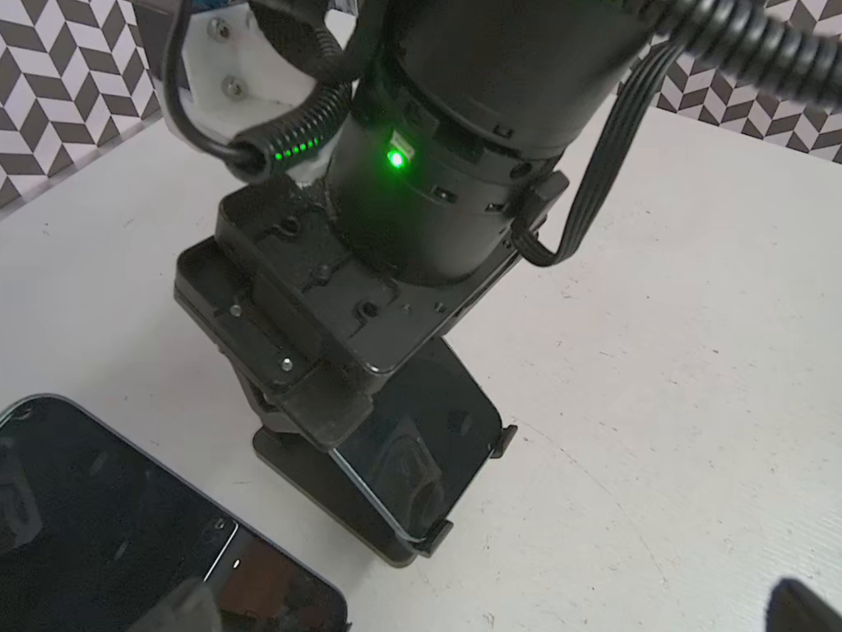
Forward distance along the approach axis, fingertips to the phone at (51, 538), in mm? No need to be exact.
56 millimetres.
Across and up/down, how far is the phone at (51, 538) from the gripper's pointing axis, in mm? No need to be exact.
Left 126 millimetres, down 48 millimetres.
